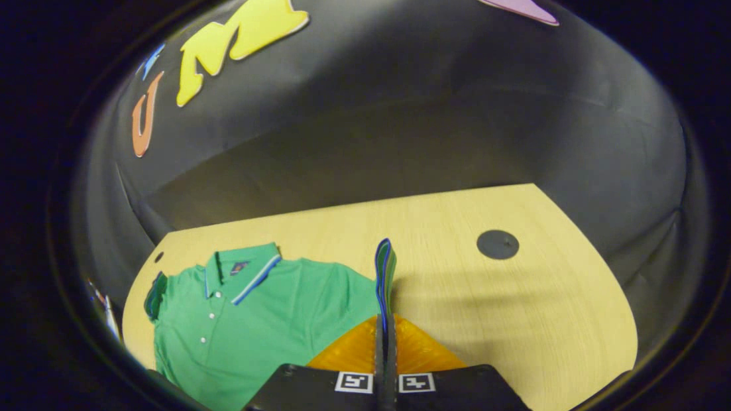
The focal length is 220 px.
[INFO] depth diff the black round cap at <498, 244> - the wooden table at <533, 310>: 0.09m.
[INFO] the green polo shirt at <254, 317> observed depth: 0.22m.
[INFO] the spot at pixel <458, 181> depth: 0.35m.
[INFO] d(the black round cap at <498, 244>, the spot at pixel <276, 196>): 0.39m.
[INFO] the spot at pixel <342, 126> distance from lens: 0.31m.
